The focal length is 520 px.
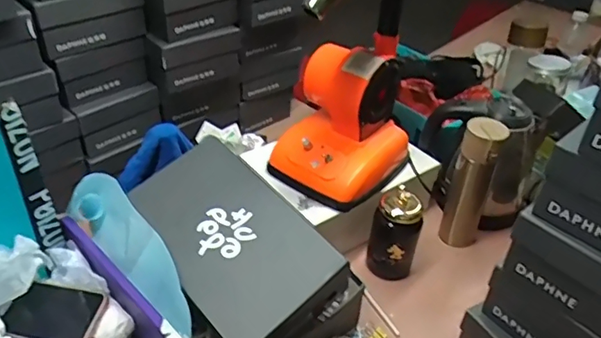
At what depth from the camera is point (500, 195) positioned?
97.1 centimetres

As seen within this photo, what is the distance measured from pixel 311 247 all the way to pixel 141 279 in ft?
0.76

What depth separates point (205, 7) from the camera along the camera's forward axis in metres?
0.92

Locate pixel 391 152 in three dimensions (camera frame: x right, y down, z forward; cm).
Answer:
(15.8, -2.8, 90.1)

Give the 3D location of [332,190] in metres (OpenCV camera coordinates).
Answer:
(0.050, 0.035, 0.823)

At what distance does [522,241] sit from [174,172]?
1.515 ft

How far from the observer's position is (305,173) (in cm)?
83.8

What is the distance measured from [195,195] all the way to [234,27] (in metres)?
0.38

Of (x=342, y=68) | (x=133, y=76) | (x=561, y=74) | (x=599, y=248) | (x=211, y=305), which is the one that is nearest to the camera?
(x=599, y=248)

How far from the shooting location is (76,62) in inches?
33.71

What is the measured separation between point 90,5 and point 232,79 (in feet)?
0.98

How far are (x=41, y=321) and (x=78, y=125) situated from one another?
0.33m

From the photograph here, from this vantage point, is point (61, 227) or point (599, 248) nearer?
point (599, 248)

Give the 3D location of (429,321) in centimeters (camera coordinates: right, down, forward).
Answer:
(20.0, 23.7, 80.4)

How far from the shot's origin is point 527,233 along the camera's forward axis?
0.58 metres

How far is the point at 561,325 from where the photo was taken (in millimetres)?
600

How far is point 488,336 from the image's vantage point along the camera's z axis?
0.69 metres

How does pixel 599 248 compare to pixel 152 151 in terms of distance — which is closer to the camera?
pixel 599 248

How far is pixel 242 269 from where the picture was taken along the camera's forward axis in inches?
26.19

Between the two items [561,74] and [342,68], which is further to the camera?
[561,74]

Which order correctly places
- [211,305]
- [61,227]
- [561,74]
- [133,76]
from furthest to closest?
1. [561,74]
2. [133,76]
3. [61,227]
4. [211,305]

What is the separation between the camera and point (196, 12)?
35.60 inches

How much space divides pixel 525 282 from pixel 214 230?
39.6 centimetres
